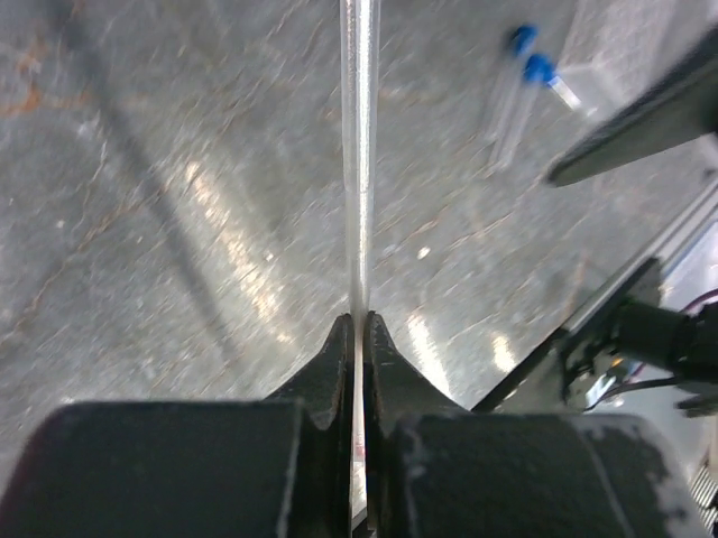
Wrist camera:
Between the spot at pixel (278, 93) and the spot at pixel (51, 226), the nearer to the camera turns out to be the spot at pixel (51, 226).
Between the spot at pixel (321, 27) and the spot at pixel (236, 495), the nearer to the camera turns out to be the spot at pixel (236, 495).
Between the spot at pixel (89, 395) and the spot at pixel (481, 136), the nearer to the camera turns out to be the spot at pixel (89, 395).
